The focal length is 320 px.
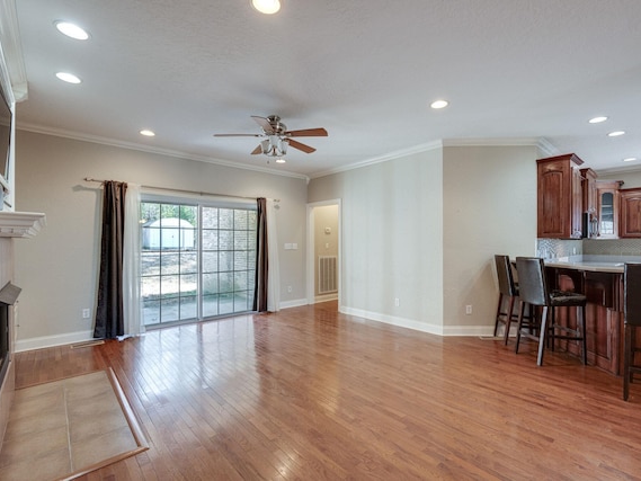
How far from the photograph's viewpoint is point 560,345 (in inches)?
150

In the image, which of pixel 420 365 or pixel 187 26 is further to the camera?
pixel 420 365

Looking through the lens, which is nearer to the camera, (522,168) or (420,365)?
(420,365)

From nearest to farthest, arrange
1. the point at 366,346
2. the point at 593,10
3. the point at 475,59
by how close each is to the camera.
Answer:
the point at 593,10
the point at 475,59
the point at 366,346

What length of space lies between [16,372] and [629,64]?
6.34m

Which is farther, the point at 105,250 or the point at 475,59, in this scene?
the point at 105,250

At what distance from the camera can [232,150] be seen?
5.02m

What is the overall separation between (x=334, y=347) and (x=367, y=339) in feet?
1.87

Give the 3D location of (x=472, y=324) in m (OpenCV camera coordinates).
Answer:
(2.18, 1.20, 4.39)

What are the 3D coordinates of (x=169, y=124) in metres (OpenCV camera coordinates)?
(-1.84, -1.42, 3.96)

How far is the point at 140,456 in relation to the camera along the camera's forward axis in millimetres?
2039

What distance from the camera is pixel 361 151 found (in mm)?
5024

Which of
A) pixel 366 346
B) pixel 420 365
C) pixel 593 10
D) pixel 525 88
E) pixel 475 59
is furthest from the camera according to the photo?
pixel 366 346

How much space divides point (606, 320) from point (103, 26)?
16.7ft

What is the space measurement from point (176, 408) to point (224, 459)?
85 centimetres

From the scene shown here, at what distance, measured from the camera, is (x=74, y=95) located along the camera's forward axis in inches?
128

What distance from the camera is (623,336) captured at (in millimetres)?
2951

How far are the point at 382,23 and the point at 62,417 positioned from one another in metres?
3.71

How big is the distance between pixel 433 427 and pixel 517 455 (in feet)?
1.73

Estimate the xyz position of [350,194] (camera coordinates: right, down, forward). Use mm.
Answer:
(585, -869, 5904)

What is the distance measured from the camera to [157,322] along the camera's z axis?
515cm

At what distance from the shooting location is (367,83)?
9.31ft

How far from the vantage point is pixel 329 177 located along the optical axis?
635 cm
